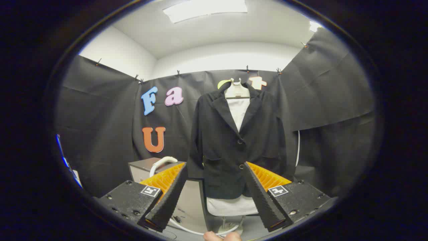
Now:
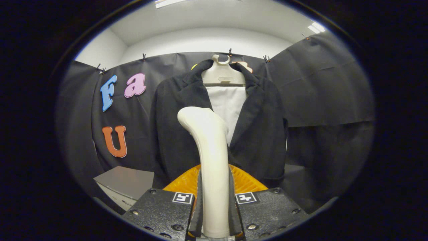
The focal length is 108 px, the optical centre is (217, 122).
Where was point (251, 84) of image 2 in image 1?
[252, 96]
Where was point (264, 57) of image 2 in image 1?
[277, 70]
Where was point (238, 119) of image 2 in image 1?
[243, 117]
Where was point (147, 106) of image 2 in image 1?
[184, 112]
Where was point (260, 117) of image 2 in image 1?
[258, 116]
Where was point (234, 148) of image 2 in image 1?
[241, 132]
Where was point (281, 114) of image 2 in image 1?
[273, 114]
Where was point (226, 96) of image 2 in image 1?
[238, 104]
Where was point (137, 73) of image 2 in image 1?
[175, 87]
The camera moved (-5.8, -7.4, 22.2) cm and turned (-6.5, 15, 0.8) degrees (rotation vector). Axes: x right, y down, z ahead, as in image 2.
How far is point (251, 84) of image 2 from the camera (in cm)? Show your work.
Same point in image 1: (252, 96)
Lens distortion: too large to triangulate
Depth by eye ≈ 28.9 cm
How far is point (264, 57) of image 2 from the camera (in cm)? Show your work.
Same point in image 1: (277, 70)
Lens distortion: too large to triangulate
Depth by eye ≈ 88.1 cm
